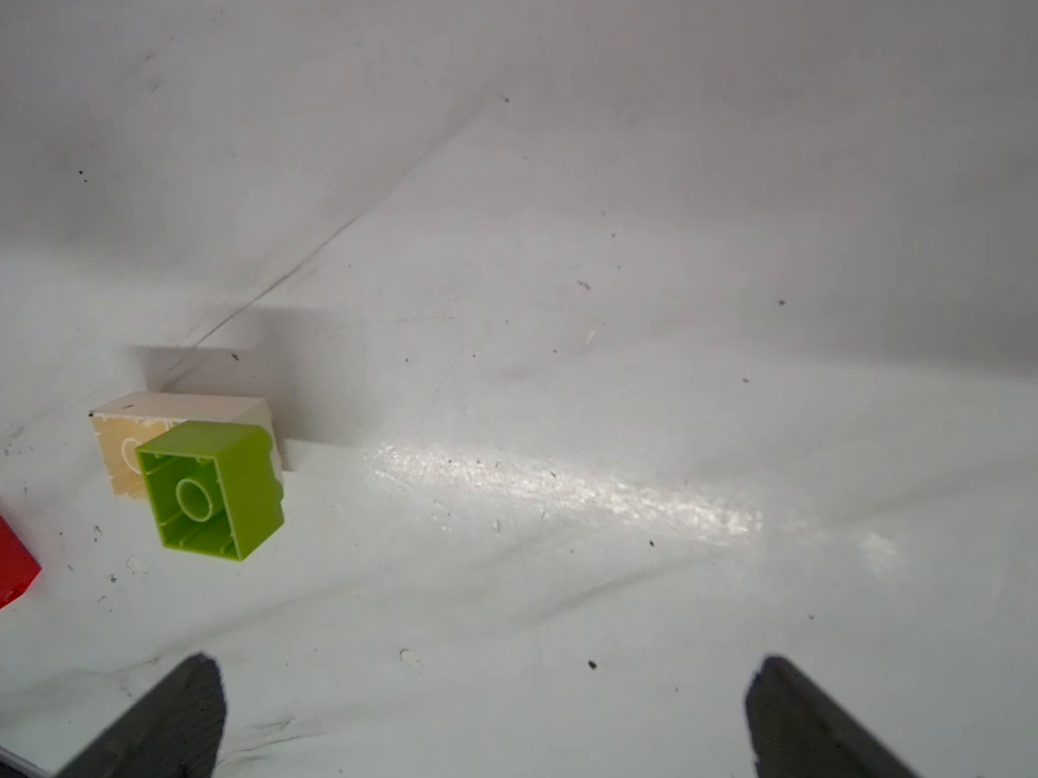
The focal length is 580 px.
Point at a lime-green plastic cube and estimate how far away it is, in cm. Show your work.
Pixel: (210, 475)
Opposite edges: (150, 504), (276, 477)
Apparent size = √((276 − 150)² + (504 − 477)²) = 129 px
Real size ≈ 3.8 cm
Distance from the camera = focal length × real size / apparent size = 580 × 3.8 / 129 = 17.1 cm
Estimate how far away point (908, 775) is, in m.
0.068
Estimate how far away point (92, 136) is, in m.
0.193
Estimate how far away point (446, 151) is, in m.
0.150
